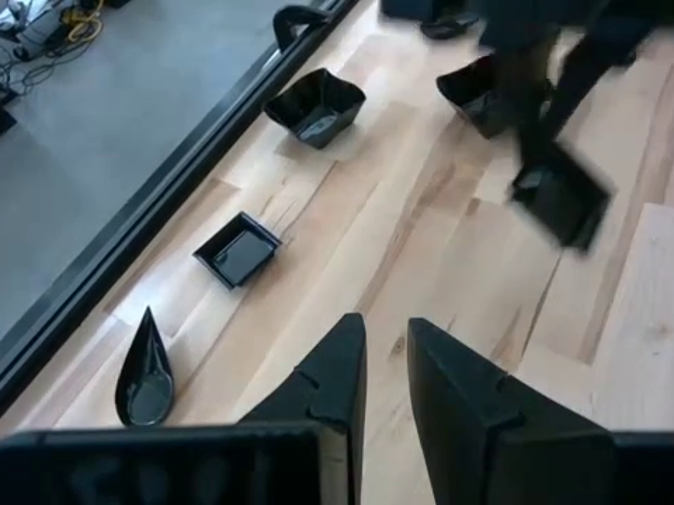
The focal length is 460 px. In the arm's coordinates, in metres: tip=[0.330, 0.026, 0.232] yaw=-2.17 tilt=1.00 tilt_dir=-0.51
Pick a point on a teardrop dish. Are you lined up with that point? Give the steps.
Teardrop dish: at (143, 378)
Where the gripper would land if lowered straight down: (414, 500)
Offset right in the image: about -0.210 m
Offset up in the image: about 0.091 m
Image right, in the arm's axes = (cos(yaw), sin(yaw)) = (cos(-2.17), sin(-2.17)) = (-0.564, -0.826)
Image up, in the arm's axes = (-sin(yaw), cos(yaw)) = (0.826, -0.564)
Move = offset right * image right + offset up * image up = -0.210 * (-0.564, -0.826) + 0.091 * (0.826, -0.564) = (0.194, 0.122) m
Goal = tip + move = (0.330, 0.026) + (0.194, 0.122) = (0.524, 0.148) m
Length of the move = sqrt(0.194^2 + 0.122^2) = 0.229 m
Lined up (within 0.02 m)? 0.229 >= 0.02, so no
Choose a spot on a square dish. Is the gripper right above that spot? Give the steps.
Square dish: at (236, 251)
Where the gripper would land if lowered straight down: (414, 500)
Offset right in the image: about -0.148 m
Offset up in the image: about 0.209 m
Image right, in the arm's axes = (cos(yaw), sin(yaw)) = (cos(-2.17), sin(-2.17)) = (-0.564, -0.826)
Image up, in the arm's axes = (-sin(yaw), cos(yaw)) = (0.826, -0.564)
Move = offset right * image right + offset up * image up = -0.148 * (-0.564, -0.826) + 0.209 * (0.826, -0.564) = (0.256, 0.004) m
Goal = tip + move = (0.330, 0.026) + (0.256, 0.004) = (0.586, 0.030) m
Length of the move = sqrt(0.256^2 + 0.004^2) = 0.256 m
Lined up (within 0.02 m)? 0.256 >= 0.02, so no
